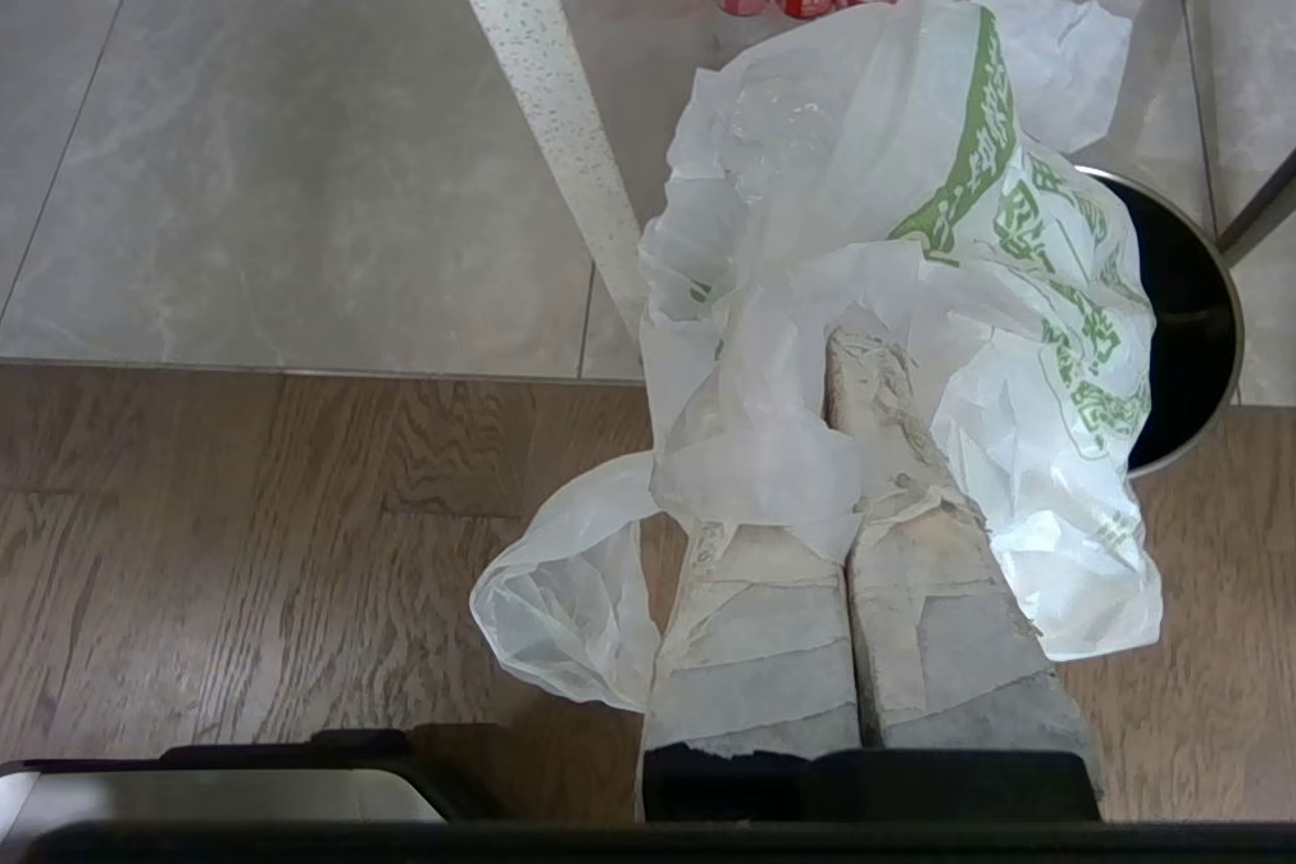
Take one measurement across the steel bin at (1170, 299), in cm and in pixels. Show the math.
Physical size ≈ 15.5 cm
Opposite edges: (1153, 192), (1193, 443)
Size in pixels = sqrt((1193 - 1153)^2 + (443 - 192)^2) = 254 px
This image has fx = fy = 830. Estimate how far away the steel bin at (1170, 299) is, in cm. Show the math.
Depth = focal length * physical size / size in pixels = 830 * 15.5 / 254 = 50.6 cm
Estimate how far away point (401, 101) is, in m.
0.90
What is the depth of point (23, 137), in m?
0.92
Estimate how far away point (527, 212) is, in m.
0.85
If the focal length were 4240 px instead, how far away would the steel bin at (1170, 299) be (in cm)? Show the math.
Depth = focal length * physical size / size in pixels = 4240 * 15.5 / 254 = 258.7 cm
